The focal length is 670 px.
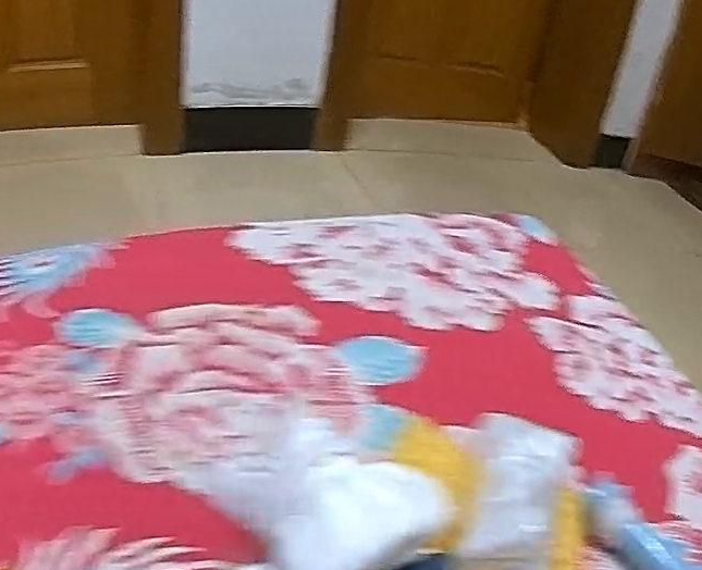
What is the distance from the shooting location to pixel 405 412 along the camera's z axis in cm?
27.8

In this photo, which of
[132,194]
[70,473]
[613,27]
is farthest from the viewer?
[613,27]

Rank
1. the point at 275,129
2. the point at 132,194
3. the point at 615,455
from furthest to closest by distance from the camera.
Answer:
the point at 275,129 > the point at 132,194 > the point at 615,455

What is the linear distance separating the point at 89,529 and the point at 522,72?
2.29 m

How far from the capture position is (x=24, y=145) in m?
1.60

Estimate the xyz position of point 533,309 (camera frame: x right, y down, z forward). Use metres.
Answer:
(0.102, 0.010, 0.364)

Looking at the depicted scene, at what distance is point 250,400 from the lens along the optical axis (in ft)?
0.87

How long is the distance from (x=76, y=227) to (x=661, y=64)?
187.4 cm

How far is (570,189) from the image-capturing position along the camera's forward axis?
1967mm

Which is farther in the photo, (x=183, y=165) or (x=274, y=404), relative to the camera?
(x=183, y=165)

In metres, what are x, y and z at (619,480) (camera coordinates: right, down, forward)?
(0.122, 0.079, 0.271)

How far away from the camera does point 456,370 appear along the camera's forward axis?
12.06 inches

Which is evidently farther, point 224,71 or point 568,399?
point 224,71

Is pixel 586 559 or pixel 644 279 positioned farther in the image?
pixel 644 279

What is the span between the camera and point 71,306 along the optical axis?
293mm

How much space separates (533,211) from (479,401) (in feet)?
5.14

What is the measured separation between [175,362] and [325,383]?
6.4 centimetres

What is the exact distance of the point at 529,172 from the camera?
1.99 metres

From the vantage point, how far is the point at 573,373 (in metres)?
0.32

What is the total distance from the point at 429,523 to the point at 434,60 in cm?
203.6

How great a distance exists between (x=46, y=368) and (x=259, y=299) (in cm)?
10.7

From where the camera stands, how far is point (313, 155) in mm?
1767

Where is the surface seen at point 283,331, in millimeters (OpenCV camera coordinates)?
(-31, 21, 304)
